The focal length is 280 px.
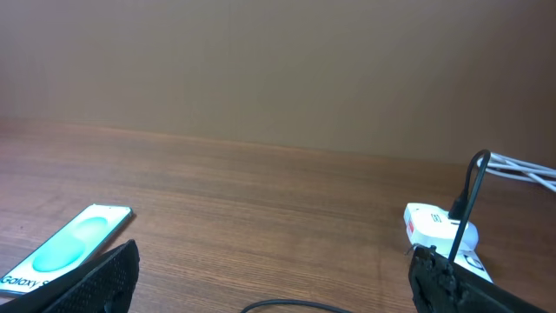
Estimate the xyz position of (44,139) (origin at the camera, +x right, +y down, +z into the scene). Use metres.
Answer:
(-0.521, -0.037, 0.630)

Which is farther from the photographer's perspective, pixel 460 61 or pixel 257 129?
pixel 257 129

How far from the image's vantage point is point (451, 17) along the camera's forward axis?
0.48m

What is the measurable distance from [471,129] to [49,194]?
0.77 meters

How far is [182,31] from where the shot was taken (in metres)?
0.58

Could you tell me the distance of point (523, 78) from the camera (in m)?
0.51

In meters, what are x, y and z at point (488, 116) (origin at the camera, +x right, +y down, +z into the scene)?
(0.416, -0.078, 0.544)

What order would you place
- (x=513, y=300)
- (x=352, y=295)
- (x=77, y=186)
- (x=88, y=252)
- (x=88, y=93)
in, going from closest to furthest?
(x=513, y=300)
(x=352, y=295)
(x=88, y=252)
(x=77, y=186)
(x=88, y=93)

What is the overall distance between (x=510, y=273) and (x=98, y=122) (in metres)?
0.86

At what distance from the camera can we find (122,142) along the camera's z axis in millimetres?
632

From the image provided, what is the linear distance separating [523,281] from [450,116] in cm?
32.8

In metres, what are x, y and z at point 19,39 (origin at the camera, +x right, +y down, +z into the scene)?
(-0.597, -0.271, 0.653)

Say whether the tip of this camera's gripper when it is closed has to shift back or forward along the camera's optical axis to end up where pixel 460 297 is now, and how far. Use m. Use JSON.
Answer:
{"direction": "back", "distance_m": 0.025}

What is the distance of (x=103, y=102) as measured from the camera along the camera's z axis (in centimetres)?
68.6

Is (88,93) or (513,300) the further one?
(88,93)

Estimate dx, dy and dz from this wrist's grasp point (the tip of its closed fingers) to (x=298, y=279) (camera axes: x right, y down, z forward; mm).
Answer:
(26, 103, 219)

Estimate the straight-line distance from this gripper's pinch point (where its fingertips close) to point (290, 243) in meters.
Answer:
0.28

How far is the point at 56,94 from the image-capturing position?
700mm

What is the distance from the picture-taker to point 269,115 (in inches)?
24.54

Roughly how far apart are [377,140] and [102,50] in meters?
0.64

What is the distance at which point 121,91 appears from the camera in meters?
0.67

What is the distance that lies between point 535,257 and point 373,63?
1.268 feet

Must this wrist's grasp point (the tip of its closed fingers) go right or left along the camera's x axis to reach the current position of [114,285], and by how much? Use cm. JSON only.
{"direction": "left", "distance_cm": 4.6}

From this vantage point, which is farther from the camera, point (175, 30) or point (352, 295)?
point (175, 30)

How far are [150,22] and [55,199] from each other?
386 millimetres

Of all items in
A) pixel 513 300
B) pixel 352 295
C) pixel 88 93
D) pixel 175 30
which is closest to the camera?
pixel 513 300

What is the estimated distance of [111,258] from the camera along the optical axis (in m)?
0.08
